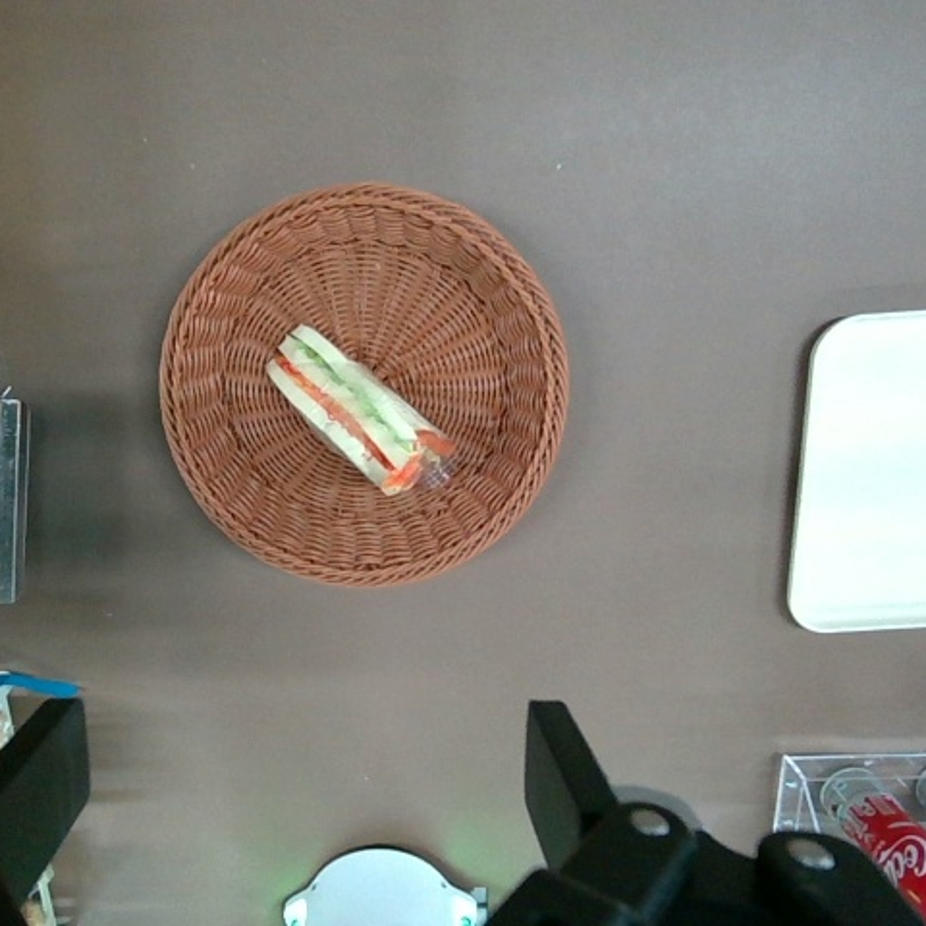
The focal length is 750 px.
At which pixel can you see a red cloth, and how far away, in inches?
Not visible.
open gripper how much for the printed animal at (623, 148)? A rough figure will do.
Not found.
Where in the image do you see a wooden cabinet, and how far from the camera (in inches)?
Not found.
